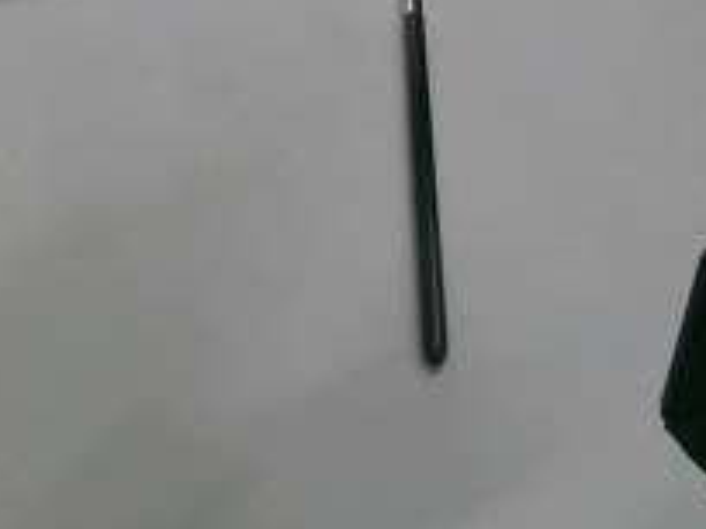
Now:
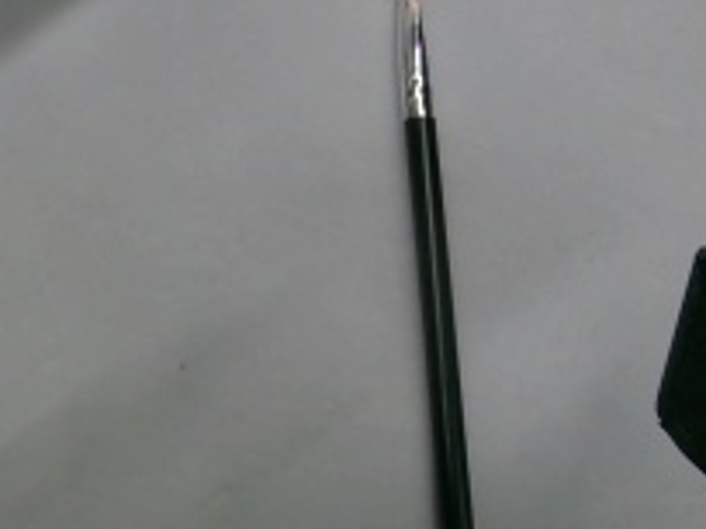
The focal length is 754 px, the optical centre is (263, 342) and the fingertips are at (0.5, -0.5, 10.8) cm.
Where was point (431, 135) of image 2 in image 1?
[419, 26]
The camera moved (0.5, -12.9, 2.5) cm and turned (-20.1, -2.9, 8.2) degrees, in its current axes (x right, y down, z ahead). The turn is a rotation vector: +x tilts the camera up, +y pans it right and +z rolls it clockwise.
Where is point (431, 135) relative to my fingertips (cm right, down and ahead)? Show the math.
In image 1: (419, 26)
Lens distortion: small
Corrected for the turn = (419, 26) rotated by (20.1, 2.9, -8.2) degrees = (424, -394)
Disparity in y = -394 - 135 = -529 px
Pixels from centre = -394 - 342 = -736 px
Depth = (focal length · move down - pixels from centre · move ahead) / disparity = (754 · (-12.9) - (-736) · 2.5) / (-529) = (-9726.6 - (-1840)) / (-529) = -7886.6 / (-529) = 14.9 cm
Right of the camera = (x - centre x) · depth / focal length = (431 - 263) · 14.9 / 754 = 3.3 cm
Down from the camera = (y - centre y) · depth / focal length = (135 - 342) · 14.9 / 754 = -4.1 cm
From the fingertips = (right, down, depth) - fingertips = (3.3, -4.1, 14.9) - (0.5, -0.5, 10.8) = (2.8, -3.6, 4.1) cm
Between the fingers? no
